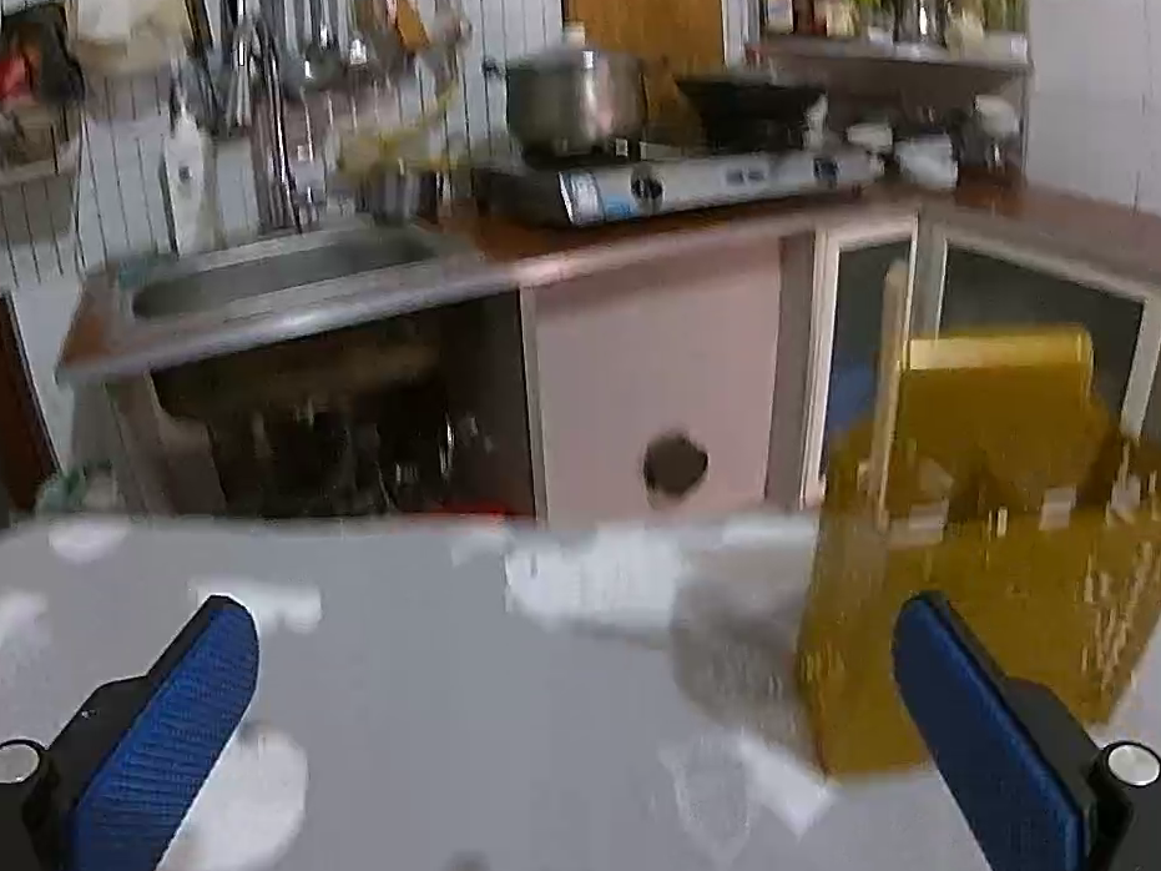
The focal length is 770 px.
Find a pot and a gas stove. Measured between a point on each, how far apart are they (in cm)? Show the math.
Pot: at (573, 95), depth ≈ 120.2 cm
Gas stove: at (649, 180), depth ≈ 117.1 cm
Offset across the image ≈ 19.5 cm
Depth offset = 120.2 - 117.1 = 3.1 cm
Total distance = √(offset across the image² + depth offset²) = √(19.5² + 3.1²) = 19.7 cm
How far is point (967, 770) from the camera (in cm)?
8.1
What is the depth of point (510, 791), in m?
0.288
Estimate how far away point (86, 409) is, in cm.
129.6
